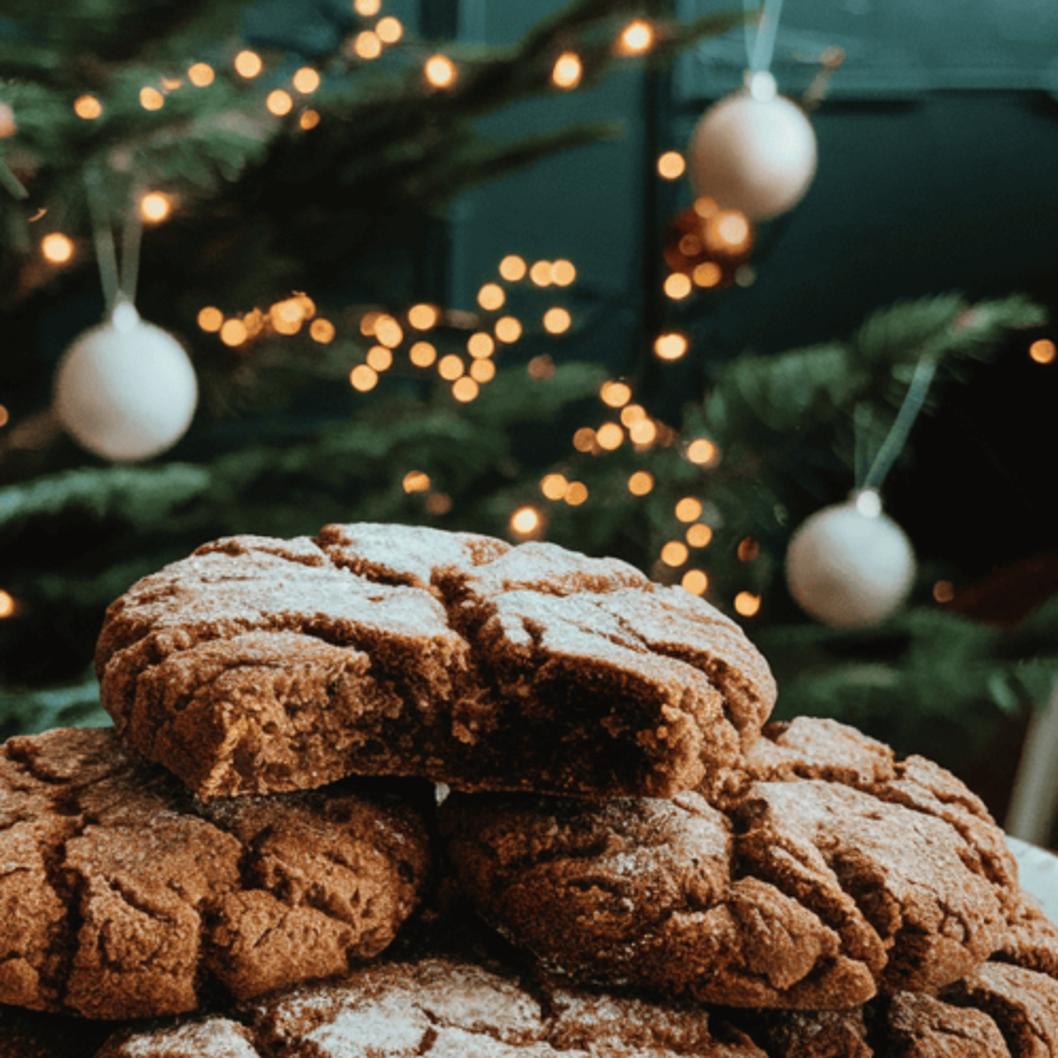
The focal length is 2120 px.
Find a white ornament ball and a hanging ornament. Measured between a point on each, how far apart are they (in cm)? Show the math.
White ornament ball: pixel (126, 389), depth ≈ 80.6 cm
Hanging ornament: pixel (755, 128), depth ≈ 95.6 cm
Gap across the image ≈ 28.9 cm
Depth gap = 95.6 - 80.6 = 15.0 cm
Total distance = √(gap across the image² + depth gap²) = √(28.9² + 15.0²) = 32.6 cm
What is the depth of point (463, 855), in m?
0.490
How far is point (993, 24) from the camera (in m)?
1.269
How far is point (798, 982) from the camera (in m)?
0.472
